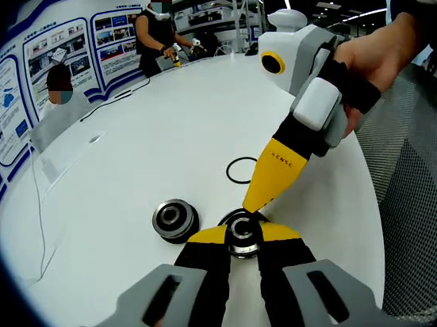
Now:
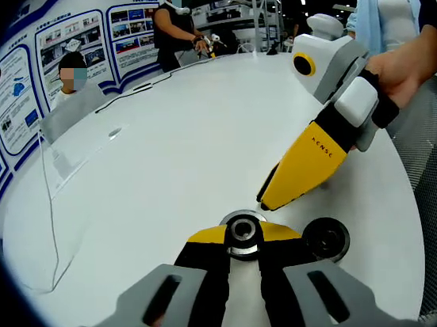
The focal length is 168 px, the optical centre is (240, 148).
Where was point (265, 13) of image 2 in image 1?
[246, 14]
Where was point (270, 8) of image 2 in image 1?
[252, 8]
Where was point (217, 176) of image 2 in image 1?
[170, 172]
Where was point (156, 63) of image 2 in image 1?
[139, 69]
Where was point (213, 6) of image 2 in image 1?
[196, 9]
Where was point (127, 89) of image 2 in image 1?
[111, 96]
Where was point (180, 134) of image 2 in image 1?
[148, 137]
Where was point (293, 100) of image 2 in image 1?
[255, 99]
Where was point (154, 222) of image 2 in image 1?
[119, 211]
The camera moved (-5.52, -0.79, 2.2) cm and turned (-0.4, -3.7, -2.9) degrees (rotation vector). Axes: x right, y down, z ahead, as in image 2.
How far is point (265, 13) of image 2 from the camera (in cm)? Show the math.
Match in image 1: (246, 14)
Lens distortion: too large to triangulate
Depth by eye ≈ 216.6 cm
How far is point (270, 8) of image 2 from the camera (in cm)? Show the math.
Match in image 1: (252, 8)
Lens distortion: too large to triangulate
Depth by eye ≈ 255.9 cm
